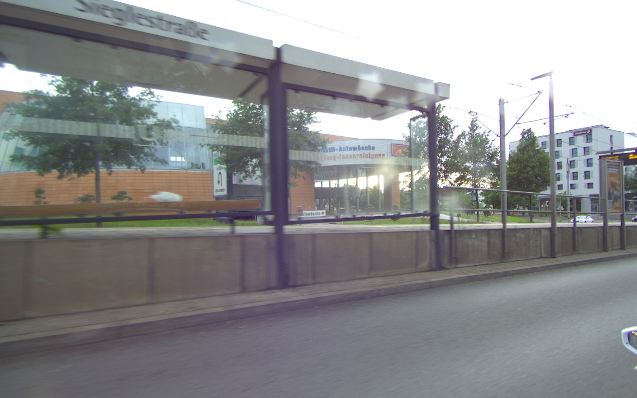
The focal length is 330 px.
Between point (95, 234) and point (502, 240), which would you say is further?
point (502, 240)

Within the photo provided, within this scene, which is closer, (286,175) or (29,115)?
(29,115)

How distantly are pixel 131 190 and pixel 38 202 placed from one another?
30881 millimetres

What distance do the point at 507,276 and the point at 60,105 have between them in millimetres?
24178

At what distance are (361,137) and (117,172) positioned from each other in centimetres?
4441

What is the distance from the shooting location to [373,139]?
64.9m

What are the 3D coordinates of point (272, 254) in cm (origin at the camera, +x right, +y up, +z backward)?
(-75, -79, -504)

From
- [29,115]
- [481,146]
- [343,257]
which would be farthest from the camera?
[481,146]

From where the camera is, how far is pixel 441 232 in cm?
707

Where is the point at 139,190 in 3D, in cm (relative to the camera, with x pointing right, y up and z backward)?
(-1731, 95, -3113)

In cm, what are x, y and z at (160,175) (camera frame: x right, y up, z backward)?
(-1581, 245, -3212)

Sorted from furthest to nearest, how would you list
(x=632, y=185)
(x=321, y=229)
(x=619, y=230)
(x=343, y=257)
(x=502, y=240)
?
(x=632, y=185) > (x=619, y=230) > (x=502, y=240) > (x=321, y=229) > (x=343, y=257)

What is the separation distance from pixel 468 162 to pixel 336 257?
126 ft

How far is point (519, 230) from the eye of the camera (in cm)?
862

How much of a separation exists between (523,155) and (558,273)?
159ft

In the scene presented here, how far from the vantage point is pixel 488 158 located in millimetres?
42121

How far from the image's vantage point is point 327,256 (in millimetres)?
5540

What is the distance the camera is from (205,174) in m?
34.5

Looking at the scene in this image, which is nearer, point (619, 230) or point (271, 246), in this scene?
point (271, 246)

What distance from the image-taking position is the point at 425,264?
679cm

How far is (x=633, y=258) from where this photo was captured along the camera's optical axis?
32.3 feet

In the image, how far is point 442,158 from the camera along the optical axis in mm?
38449

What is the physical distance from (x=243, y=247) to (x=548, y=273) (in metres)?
6.81
